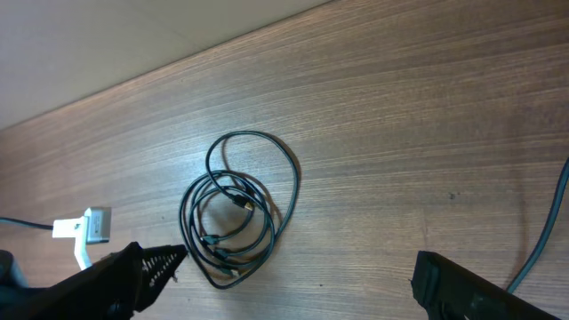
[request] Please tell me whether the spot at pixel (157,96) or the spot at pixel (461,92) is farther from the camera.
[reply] The spot at pixel (157,96)
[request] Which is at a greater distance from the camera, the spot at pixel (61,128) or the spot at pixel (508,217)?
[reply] The spot at pixel (61,128)
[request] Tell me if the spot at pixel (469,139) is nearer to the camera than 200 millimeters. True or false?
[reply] False
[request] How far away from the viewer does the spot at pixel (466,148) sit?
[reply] 318 millimeters
